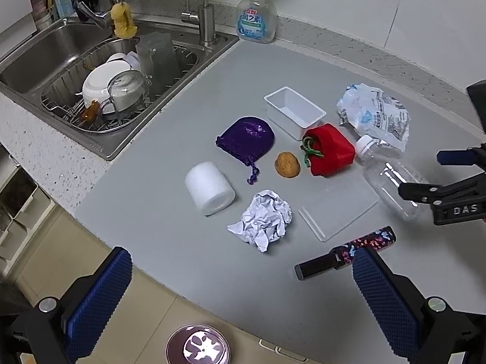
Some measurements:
**Question:** If this photo were flipped top to bottom, would the brown nut-like ball appear to the left or right of the white foam roll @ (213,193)?
**Answer:** Right.

**Question:** Moving your eyes downward from the top of the picture, which do you hit first: the soap bottle @ (256,13) or the red pouch @ (327,149)?
**Answer:** The soap bottle.

**Question:** If the image were flipped left-to-right, on which side of the red pouch @ (327,149) would the white foam roll be, left or right?
**Answer:** Right.

